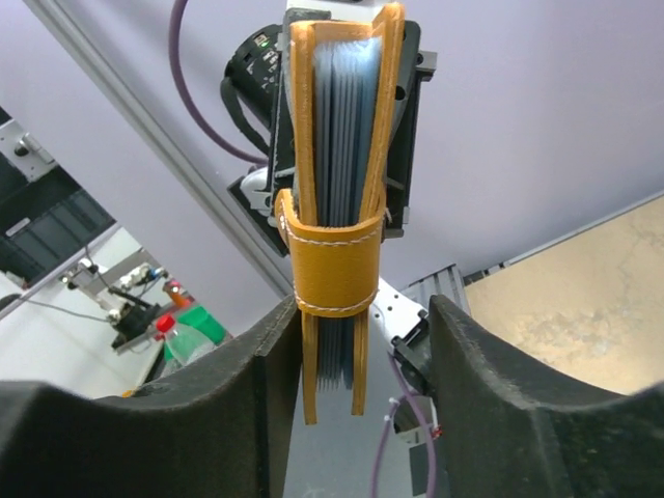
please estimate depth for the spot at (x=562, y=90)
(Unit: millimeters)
654 mm.
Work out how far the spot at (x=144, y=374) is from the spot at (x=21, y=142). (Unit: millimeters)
2546 mm.
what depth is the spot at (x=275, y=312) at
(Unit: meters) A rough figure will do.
0.13 m.
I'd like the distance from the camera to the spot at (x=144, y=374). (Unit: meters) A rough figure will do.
3.25 m.
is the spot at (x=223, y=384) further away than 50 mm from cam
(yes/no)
Yes.
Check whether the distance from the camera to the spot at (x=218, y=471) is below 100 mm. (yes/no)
Yes.
